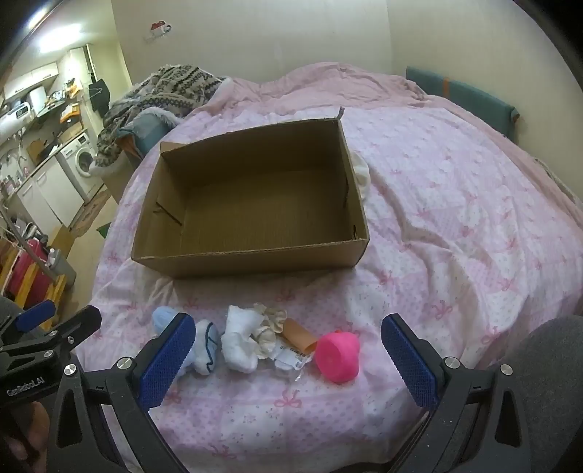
Q: How far are the spot at pixel (190,213) and the spot at pixel (188,420) from each other, in mm? Format: JSON
A: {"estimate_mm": 327}
Q: Give the depth of the spot at pixel (413,83) relative to the camera. (in mm) Format: JSON
A: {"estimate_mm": 893}
Q: Compared to the spot at pixel (419,310), how much farther from the lens is the spot at pixel (312,168), in mm? Format: JSON
A: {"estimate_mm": 129}
Q: State how much farther from the camera the spot at pixel (351,228) is than the spot at pixel (402,362). (in mm) Format: JSON
A: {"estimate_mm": 199}
Q: What's the depth of the spot at pixel (190,213) in this frame, in mm? Format: JSON
A: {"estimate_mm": 371}
Q: Please tell me the depth of the spot at pixel (188,420) as seen from the camera. (in mm) Format: JSON
A: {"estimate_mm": 161}
Q: Find the distance between the spot at pixel (402,362) and the spot at pixel (419,310). (in mm) Format: JSON
A: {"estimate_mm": 185}
Q: So how far is the spot at pixel (413,83) from the spot at pixel (351,228), in mm? Format: JSON
A: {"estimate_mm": 1324}
